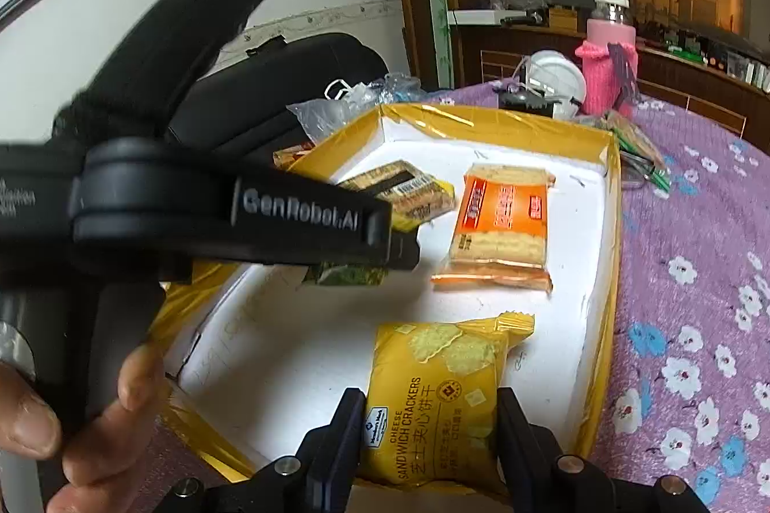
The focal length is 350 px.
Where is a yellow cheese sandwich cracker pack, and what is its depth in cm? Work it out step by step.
Position in the image: (435, 400)
Endpoints: (368, 385), (496, 406)
Span in the image = sqrt((496 - 368)^2 + (406 - 385)^2) = 130 px
Physical span ≈ 4.3 cm
Distance = focal length * physical span / span in the image = 350 * 4.3 / 130 = 11.6 cm
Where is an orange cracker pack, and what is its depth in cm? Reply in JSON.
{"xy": [504, 222], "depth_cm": 20.7}
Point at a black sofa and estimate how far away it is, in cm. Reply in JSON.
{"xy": [292, 84], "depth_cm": 97.0}
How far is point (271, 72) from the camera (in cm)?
91.7
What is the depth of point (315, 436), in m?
0.088
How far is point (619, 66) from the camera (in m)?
0.300
